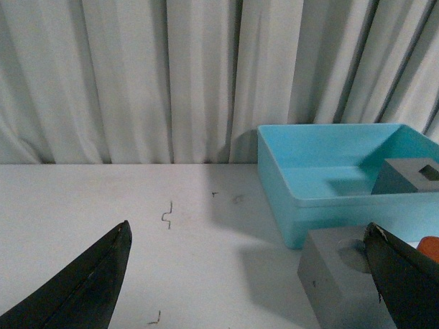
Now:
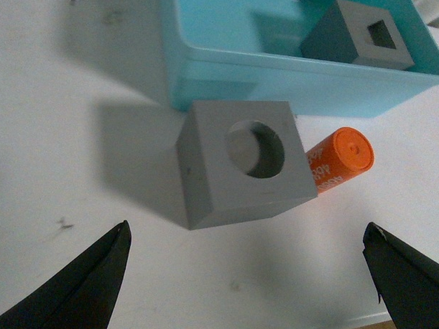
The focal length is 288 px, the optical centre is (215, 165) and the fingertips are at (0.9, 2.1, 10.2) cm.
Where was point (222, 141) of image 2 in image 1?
[335, 253]
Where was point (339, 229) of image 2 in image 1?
out of view
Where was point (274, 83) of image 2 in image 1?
[360, 216]
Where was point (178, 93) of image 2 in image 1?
[292, 233]
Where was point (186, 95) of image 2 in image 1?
[298, 233]
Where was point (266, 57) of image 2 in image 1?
[351, 198]
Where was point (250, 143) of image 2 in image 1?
[355, 256]
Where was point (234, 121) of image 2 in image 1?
[339, 239]
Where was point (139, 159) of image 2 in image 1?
[274, 285]
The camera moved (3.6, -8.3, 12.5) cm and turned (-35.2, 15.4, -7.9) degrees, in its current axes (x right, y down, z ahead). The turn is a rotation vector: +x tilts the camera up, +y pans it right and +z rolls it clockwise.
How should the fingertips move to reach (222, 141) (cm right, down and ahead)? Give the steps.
In image 1: (335, 253)
Lens distortion: small
Without the rotation = (335, 253) rotated by (35.2, -15.4, 7.9) degrees = (249, 80)
Shift in y = 80 - 141 = -61 px
Pixels from centre = 80 - 165 = -85 px
Depth = (focal length × move down - pixels from centre × move ahead) / shift = (288 × (-8.3) - (-85) × 12.5) / (-61) = (-2390.4 - (-1062.5)) / (-61) = -1327.9 / (-61) = 21.8 cm
Right of the camera = (x - centre x) × depth / focal length = (222 - 215) × 21.8 / 288 = 0.5 cm
Down from the camera = (y - centre y) × depth / focal length = (141 - 165) × 21.8 / 288 = -1.8 cm
From the fingertips = (right, down, depth) - fingertips = (0.5, -1.8, 21.8) - (0.9, 2.1, 10.2) = (-0.4, -3.9, 11.6) cm
Would closing now pinch that exact spot? no
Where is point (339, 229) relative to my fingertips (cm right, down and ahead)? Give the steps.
In image 1: out of view, so can't triangulate
Depth by eye ≈ 31.1 cm
Right of the camera = (x - centre x) × depth / focal length = (339 - 215) × 31.1 / 288 = 13.4 cm
Down from the camera = (y - centre y) × depth / focal length = (229 - 165) × 31.1 / 288 = 6.9 cm
From the fingertips = (right, down, depth) - fingertips = (13.4, 6.9, 31.1) - (0.9, 2.1, 10.2) = (12.5, 4.8, 20.9) cm
Would closing now pinch that exact spot? no
